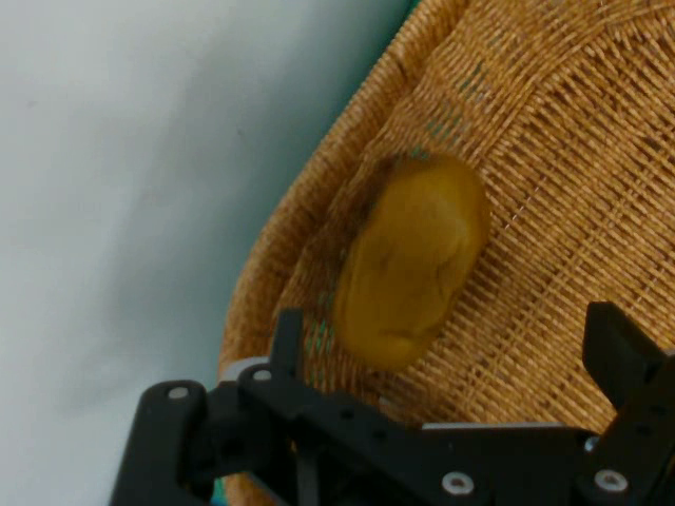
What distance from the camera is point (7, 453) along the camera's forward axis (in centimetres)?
35.7

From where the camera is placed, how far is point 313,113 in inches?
12.79

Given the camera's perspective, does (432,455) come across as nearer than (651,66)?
Yes

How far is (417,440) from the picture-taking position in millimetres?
106

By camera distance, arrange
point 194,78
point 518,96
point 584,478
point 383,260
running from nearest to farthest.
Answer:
point 584,478
point 383,260
point 518,96
point 194,78

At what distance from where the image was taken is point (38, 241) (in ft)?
1.179

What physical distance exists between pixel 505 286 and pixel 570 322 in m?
0.031

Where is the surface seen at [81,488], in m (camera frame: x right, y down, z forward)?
(-0.138, 0.127, 0.346)

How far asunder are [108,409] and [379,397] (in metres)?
0.152

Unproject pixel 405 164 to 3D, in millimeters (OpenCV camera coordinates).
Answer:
(27, -36, 259)

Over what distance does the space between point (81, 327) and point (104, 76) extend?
0.139 metres

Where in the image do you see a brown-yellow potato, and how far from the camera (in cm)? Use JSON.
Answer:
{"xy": [412, 258], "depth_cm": 24.7}

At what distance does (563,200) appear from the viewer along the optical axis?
0.281 m

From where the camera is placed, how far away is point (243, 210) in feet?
1.090

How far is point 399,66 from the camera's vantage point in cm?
24.1

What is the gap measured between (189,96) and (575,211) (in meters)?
0.205

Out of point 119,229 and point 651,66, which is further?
point 119,229

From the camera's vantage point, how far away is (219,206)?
1.102ft
